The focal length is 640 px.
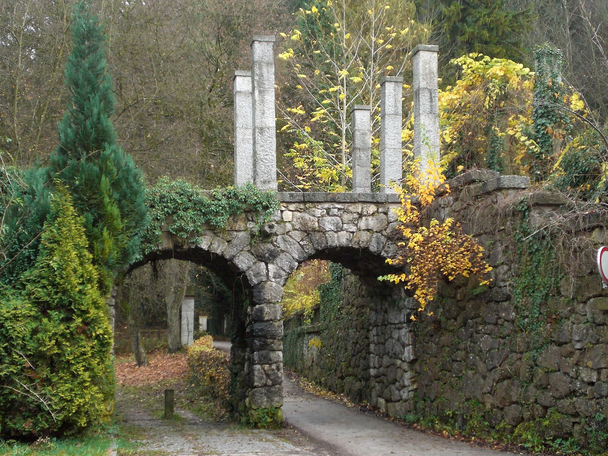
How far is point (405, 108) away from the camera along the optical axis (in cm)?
1984

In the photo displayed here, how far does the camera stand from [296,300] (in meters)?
19.8

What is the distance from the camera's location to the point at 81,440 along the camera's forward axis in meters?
7.38

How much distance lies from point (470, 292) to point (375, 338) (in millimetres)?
3627

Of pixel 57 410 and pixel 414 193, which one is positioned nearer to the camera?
pixel 57 410

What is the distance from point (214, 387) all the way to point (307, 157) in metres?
7.21

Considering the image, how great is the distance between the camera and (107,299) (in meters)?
8.57

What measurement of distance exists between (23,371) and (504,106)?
883cm

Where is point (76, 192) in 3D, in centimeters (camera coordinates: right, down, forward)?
(-290, -46, 817)

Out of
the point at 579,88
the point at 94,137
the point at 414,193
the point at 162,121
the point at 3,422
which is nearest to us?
the point at 3,422

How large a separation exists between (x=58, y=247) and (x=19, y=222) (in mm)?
654

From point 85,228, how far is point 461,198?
4.92 metres

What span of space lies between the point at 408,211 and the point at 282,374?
3.21 meters

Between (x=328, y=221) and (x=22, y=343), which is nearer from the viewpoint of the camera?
(x=22, y=343)

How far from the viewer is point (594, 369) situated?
6.25 meters

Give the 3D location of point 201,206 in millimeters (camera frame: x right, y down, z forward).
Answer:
(-1499, -315, 9383)

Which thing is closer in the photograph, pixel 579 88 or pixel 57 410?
pixel 57 410

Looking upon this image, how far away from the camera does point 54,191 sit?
26.2ft

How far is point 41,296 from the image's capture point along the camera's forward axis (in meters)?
7.29

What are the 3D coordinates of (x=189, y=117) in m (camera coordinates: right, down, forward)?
(-2.96, -2.87, 16.64)

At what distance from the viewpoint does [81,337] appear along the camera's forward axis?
7.44m

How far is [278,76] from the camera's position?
2030 centimetres

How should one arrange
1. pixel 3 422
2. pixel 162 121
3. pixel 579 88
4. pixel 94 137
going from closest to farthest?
pixel 3 422 < pixel 94 137 < pixel 579 88 < pixel 162 121
